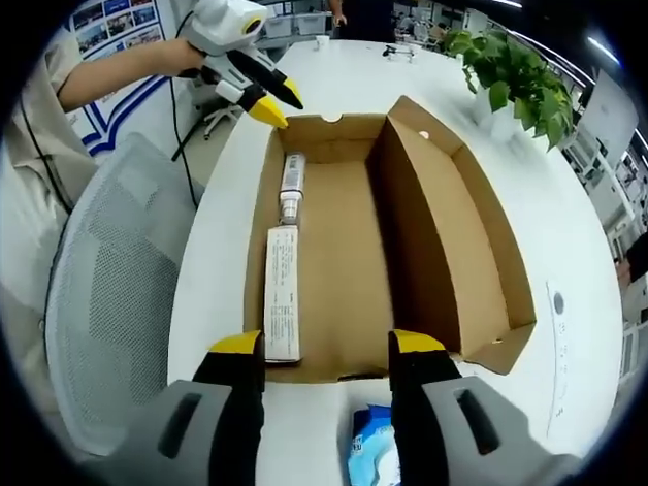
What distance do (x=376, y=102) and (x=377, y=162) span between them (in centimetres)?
25.8

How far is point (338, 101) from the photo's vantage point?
437 millimetres

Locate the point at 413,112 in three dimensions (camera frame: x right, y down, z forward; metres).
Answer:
(0.125, -0.182, 0.246)

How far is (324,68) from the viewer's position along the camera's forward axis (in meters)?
0.59

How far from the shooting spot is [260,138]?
37.2 cm

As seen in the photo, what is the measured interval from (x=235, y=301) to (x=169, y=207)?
7.24 inches

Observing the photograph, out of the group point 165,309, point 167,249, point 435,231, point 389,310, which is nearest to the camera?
point 435,231

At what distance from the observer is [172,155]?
1.49 meters

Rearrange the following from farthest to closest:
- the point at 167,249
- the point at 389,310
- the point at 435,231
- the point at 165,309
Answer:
the point at 167,249 → the point at 165,309 → the point at 389,310 → the point at 435,231

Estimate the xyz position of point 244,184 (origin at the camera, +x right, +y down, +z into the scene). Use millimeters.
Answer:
(-125, -91, 314)

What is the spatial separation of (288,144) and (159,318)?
31.1 cm

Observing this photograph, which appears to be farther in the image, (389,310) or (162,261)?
(162,261)

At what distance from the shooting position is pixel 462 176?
0.29m

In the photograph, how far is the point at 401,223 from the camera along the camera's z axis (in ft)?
0.77

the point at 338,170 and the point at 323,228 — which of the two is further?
the point at 338,170

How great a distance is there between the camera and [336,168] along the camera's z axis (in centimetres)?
31.7

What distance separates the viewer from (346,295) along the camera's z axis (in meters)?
0.23

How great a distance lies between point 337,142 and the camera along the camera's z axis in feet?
0.94

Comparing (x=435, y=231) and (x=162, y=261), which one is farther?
(x=162, y=261)

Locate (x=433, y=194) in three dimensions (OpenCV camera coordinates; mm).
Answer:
(109, -48, 192)

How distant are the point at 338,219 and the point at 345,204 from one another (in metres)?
0.03

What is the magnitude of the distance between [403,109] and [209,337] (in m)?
0.38

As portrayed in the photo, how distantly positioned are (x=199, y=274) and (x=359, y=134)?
0.943 ft
